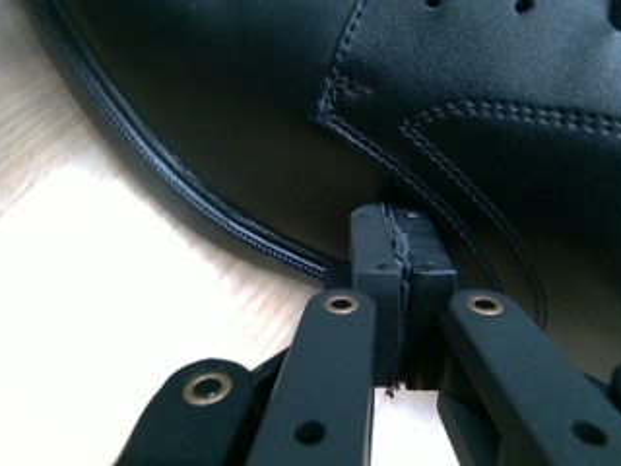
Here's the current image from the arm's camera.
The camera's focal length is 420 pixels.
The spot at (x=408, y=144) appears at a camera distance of 9.3 centimetres.
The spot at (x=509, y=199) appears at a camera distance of 8.9 centimetres.
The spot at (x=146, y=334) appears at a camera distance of 11.8 centimetres.
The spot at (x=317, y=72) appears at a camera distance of 9.2 centimetres.
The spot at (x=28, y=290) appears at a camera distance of 11.3 centimetres.
